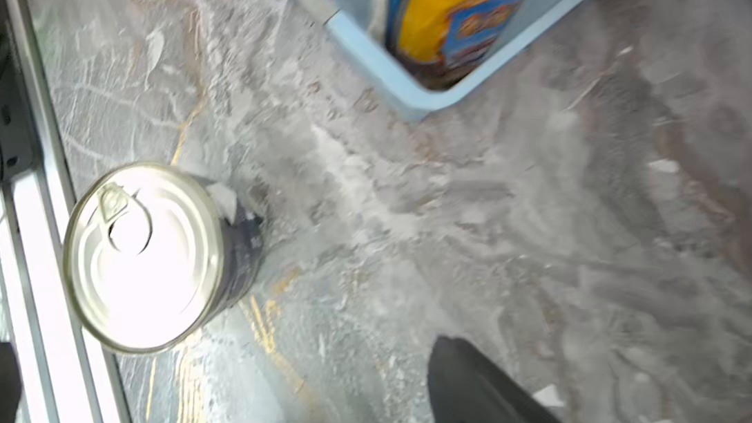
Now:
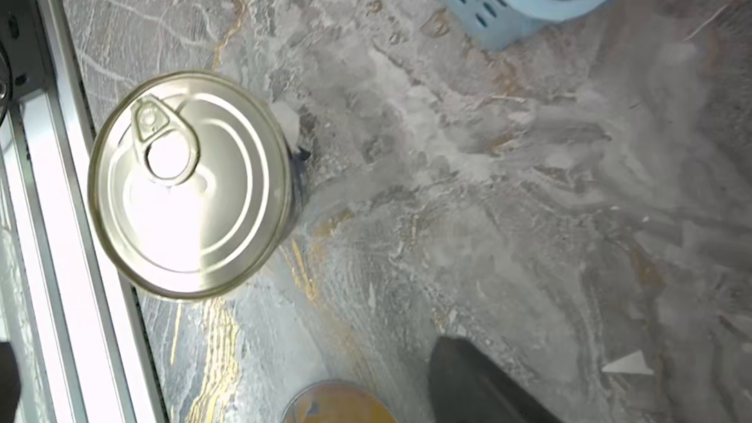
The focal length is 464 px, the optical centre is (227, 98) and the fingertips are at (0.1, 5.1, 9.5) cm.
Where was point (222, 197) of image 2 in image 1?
[173, 265]
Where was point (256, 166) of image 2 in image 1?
[197, 239]
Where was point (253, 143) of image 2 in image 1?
[195, 219]
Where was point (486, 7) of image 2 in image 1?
[390, 96]
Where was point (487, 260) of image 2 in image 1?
[418, 308]
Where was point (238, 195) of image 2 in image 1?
[185, 263]
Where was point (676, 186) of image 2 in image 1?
[570, 235]
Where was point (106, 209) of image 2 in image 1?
[78, 279]
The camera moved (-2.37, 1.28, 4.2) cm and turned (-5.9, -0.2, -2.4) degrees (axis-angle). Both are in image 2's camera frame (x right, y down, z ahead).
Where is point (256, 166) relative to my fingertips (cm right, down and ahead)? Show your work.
Same point in image 1: (197, 239)
Lens distortion: small
With the camera's turn undone = (197, 239) rotated by (5.9, 0.2, 2.4) degrees = (195, 187)
Disparity in x = 195 - 256 = -61 px
Pixels from centre = 195 - 227 = -32 px
Depth = (focal length * move right - pixels from centre * move ahead) / disparity = (464 * (-2.37) - (-32) * 4.2) / (-61) = (-1099.68 - (-134.4)) / (-61) = -965.28 / (-61) = 15.8 cm
Right of the camera = (x - centre x) * depth / focal length = (256 - 227) * 15.8 / 464 = 1.0 cm
Down from the camera = (y - centre y) * depth / focal length = (166 - 98) * 15.8 / 464 = 2.3 cm
Offset = (right, down, depth) - fingertips = (1.0, 2.3, 15.8) - (0.1, 5.1, 9.5) = (0.9, -2.8, 6.3) cm
Between the fingers? no
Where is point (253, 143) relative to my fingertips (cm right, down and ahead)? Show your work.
Same point in image 1: (195, 219)
Lens distortion: small
With the camera's turn undone = (195, 219) rotated by (5.9, 0.2, 2.4) degrees = (193, 168)
Disparity in x = 193 - 253 = -60 px
Pixels from centre = 193 - 227 = -34 px
Depth = (focal length * move right - pixels from centre * move ahead) / disparity = (464 * (-2.37) - (-34) * 4.2) / (-60) = (-1099.68 - (-142.8)) / (-60) = -956.88 / (-60) = 15.9 cm
Right of the camera = (x - centre x) * depth / focal length = (253 - 227) * 15.9 / 464 = 0.9 cm
Down from the camera = (y - centre y) * depth / focal length = (143 - 98) * 15.9 / 464 = 1.5 cm
Offset = (right, down, depth) - fingertips = (0.9, 1.5, 15.9) - (0.1, 5.1, 9.5) = (0.8, -3.6, 6.4) cm
Between the fingers? no
